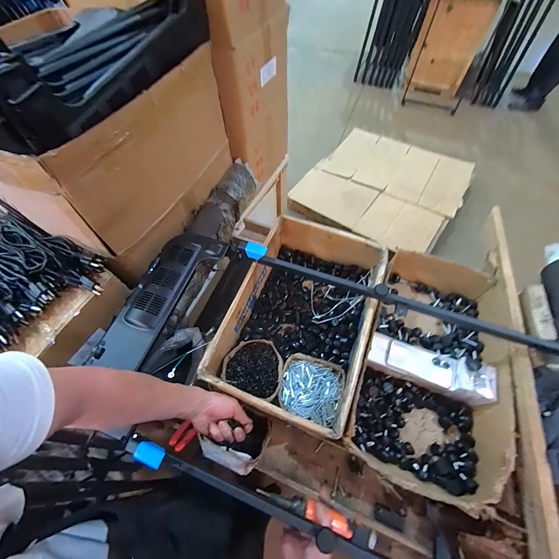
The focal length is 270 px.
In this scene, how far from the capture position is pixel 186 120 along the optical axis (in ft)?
2.174

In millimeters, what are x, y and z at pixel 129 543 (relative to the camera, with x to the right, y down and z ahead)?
(-191, 336, 343)

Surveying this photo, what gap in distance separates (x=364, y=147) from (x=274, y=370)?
2082mm

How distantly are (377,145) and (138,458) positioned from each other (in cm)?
245.1

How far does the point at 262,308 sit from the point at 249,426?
35.6 centimetres

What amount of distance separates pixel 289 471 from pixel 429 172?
2.111 metres

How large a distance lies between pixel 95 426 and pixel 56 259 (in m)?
0.412

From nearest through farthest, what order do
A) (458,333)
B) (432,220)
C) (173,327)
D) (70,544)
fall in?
1. (70,544)
2. (173,327)
3. (458,333)
4. (432,220)

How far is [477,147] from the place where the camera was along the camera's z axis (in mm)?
2193

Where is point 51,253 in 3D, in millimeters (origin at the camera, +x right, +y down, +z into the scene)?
(-537, -62, 635)

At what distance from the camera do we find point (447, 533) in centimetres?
62.9

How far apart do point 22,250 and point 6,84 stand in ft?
1.383

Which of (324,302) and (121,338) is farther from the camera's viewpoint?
(324,302)

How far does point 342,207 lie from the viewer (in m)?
1.860

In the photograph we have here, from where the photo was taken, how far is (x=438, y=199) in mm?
1859

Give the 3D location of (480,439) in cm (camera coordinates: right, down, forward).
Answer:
(50.6, 40.1, 67.7)

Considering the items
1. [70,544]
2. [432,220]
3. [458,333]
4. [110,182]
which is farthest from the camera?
[432,220]

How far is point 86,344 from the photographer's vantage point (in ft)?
2.194

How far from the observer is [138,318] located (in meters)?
0.626

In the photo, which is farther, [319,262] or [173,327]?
[319,262]

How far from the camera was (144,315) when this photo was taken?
0.628 meters

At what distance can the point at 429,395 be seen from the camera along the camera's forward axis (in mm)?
732

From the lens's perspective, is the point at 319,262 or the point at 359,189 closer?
the point at 319,262
